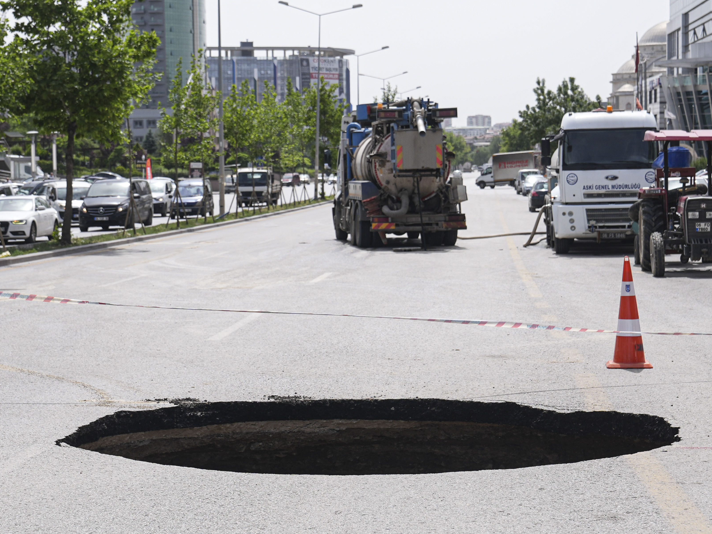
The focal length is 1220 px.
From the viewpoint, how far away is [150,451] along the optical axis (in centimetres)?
779

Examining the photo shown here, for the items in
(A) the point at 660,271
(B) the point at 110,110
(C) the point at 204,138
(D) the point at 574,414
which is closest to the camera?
(D) the point at 574,414

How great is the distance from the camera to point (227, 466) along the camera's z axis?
24.2ft

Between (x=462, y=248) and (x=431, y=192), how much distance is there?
151 centimetres

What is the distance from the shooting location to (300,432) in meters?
8.32

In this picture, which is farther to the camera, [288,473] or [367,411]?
[367,411]

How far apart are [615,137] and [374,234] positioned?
620 centimetres

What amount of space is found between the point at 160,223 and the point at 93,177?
1014 cm

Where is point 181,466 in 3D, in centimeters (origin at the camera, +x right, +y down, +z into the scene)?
(-103, 118, 718)

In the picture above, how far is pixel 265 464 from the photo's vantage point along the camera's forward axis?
24.5 feet

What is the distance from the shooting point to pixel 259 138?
243ft

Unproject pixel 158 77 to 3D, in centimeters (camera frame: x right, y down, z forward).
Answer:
(-593, -570, 3660)

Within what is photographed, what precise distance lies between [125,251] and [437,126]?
816cm

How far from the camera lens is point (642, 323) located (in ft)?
46.2

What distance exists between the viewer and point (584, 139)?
87.3ft

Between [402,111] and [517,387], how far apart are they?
2062 centimetres

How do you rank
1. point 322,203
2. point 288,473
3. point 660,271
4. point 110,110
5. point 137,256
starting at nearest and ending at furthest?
point 288,473
point 660,271
point 137,256
point 110,110
point 322,203

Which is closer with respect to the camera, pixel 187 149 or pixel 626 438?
pixel 626 438

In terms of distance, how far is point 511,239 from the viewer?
107ft

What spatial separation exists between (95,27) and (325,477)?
2716cm

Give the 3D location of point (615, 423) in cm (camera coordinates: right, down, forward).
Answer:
(175, 106, 837)

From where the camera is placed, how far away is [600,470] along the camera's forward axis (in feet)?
22.5

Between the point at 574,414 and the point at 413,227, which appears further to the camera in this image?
the point at 413,227
